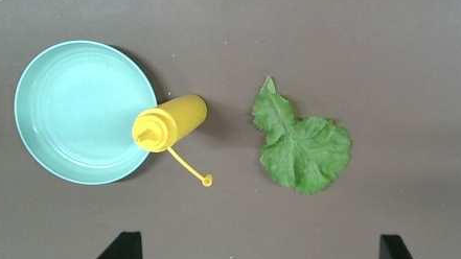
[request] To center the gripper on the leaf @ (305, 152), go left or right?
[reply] right
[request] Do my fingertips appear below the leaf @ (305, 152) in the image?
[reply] yes
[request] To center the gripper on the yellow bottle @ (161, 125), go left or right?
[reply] left
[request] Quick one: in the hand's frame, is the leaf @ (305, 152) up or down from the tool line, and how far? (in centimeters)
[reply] 6.3 down
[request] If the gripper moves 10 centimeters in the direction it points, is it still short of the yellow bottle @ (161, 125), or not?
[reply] yes
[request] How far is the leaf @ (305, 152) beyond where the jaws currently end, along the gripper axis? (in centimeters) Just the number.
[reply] 38.9
